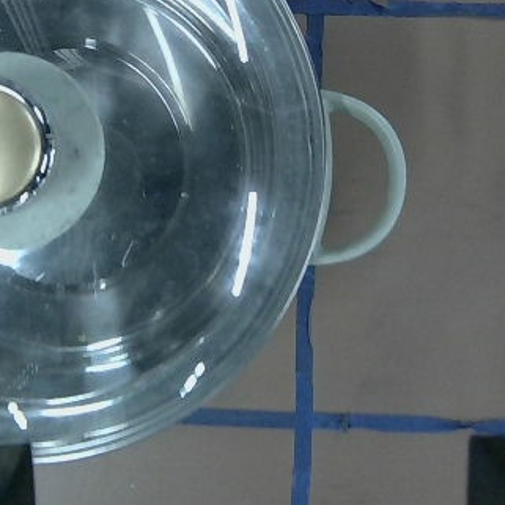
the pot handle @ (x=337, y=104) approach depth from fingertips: 17 cm
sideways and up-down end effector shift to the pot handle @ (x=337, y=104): 5 cm right, 8 cm up
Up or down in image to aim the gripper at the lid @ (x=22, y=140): up
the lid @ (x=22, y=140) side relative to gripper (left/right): left
